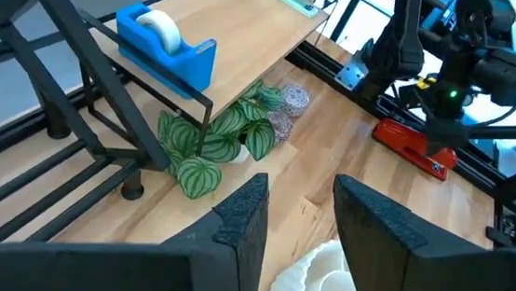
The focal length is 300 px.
From the end effector fingertips to the blue tape dispenser it is 11.6 inches.
